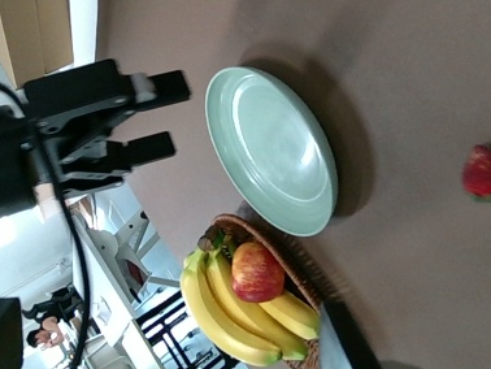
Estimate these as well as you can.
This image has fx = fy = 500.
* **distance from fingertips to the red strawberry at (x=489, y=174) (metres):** 0.255
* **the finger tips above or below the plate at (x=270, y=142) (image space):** below
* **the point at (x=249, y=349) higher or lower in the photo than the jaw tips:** lower
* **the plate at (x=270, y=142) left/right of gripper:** right
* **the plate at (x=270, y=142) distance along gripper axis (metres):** 0.372
